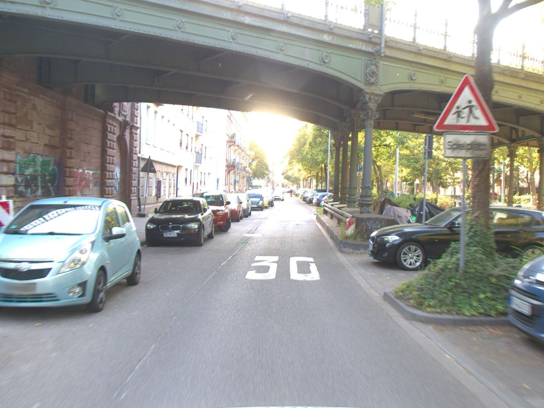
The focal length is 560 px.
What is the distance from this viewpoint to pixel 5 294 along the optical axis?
22.7ft

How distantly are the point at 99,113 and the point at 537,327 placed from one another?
19559 mm

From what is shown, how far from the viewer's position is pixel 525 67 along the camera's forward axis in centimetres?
2285

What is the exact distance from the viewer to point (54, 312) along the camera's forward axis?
7671 mm

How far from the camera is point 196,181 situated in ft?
175

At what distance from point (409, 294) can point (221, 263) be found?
20.1ft

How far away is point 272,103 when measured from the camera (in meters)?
24.1

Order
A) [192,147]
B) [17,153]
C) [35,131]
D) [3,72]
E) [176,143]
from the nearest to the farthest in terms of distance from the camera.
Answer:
[3,72]
[17,153]
[35,131]
[176,143]
[192,147]

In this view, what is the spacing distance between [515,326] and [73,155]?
1658 cm

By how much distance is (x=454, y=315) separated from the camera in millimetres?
7112

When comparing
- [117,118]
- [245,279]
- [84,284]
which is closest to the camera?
[84,284]

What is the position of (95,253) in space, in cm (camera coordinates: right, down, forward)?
(-240, 64, 764)

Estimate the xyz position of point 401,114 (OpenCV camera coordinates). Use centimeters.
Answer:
(662, -437, 2864)

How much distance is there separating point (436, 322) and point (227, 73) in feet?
45.0

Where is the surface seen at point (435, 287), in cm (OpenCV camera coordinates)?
(221, 108, 760)

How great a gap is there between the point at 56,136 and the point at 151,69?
157 inches

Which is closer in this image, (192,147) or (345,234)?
(345,234)

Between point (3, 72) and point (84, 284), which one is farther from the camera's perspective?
point (3, 72)

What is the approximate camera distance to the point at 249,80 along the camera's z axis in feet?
63.7

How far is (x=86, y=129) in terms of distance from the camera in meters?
21.3

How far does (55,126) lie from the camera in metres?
18.5

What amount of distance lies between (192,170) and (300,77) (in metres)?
30.8
